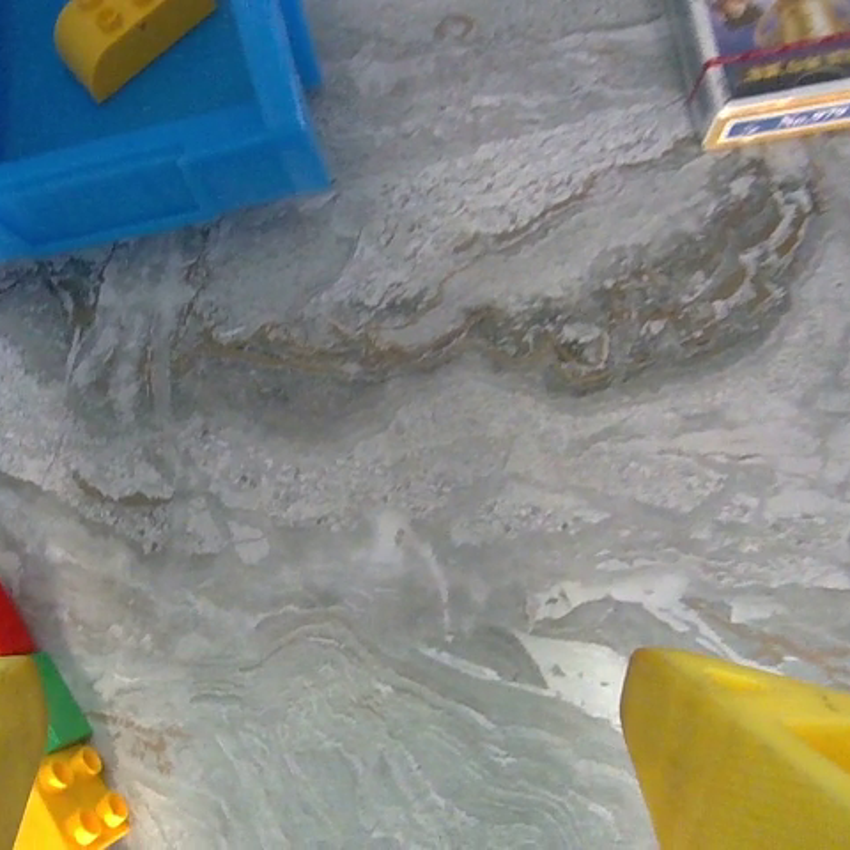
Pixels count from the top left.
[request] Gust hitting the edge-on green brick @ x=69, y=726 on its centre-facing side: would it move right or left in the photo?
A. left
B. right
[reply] A
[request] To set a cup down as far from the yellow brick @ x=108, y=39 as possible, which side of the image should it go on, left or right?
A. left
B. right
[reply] B
